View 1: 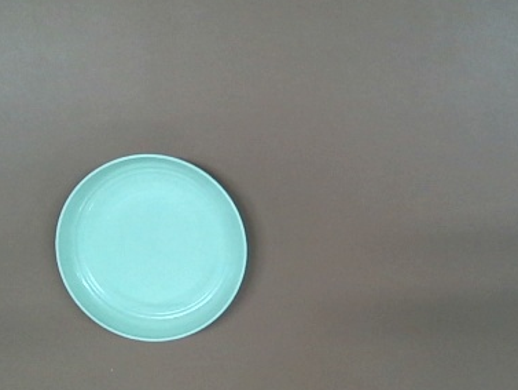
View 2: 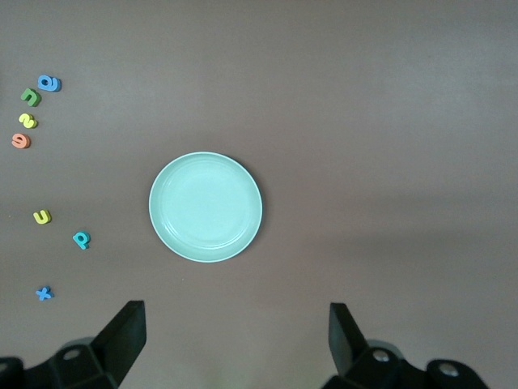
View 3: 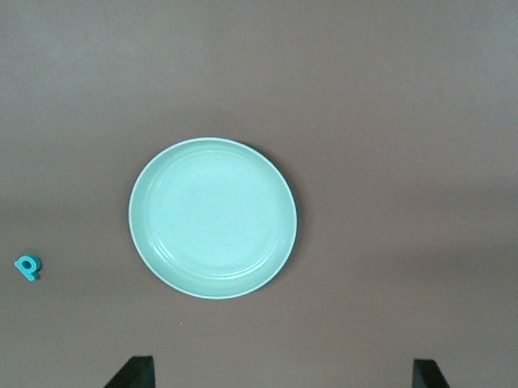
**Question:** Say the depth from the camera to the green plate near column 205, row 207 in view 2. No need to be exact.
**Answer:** 22 inches, roughly.

